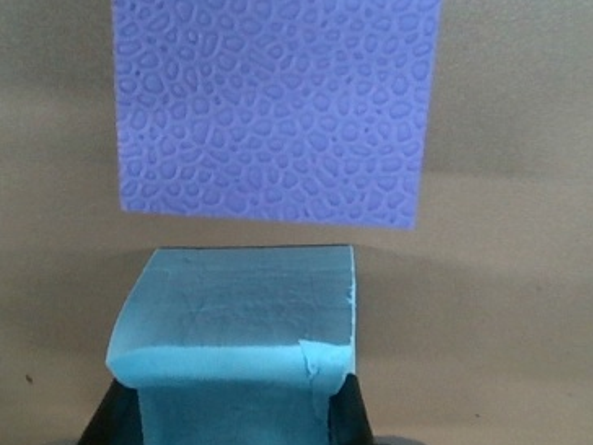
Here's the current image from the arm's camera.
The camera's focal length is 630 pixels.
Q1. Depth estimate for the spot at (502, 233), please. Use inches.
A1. 7.6 inches.

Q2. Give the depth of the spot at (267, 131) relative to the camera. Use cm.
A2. 18.3 centimeters.

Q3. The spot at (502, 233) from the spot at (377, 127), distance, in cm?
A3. 5.1 centimeters.

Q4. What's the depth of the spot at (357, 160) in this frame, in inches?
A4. 7.3 inches.

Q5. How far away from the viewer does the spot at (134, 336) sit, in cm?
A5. 15.5 centimeters.

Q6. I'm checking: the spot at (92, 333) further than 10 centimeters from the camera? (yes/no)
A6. Yes.

